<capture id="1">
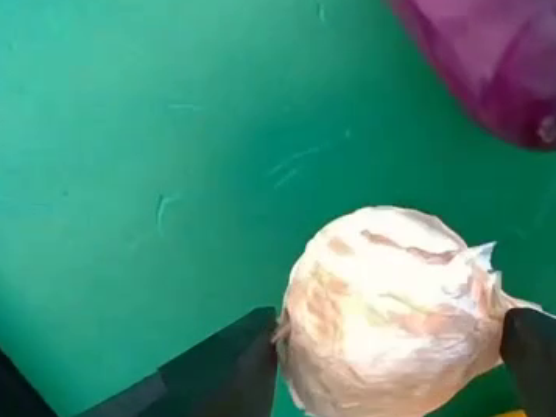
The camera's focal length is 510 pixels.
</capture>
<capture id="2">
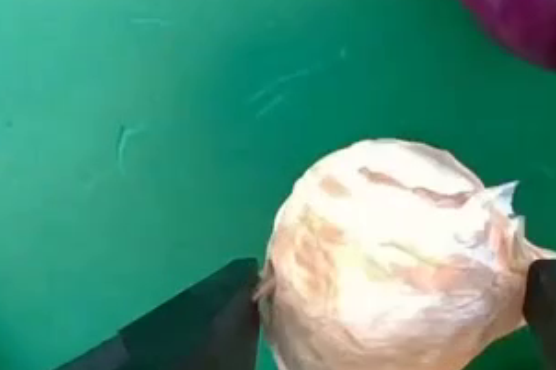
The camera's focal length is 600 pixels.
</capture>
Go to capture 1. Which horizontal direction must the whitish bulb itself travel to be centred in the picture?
Left
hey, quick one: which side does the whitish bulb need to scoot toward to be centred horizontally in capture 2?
Left
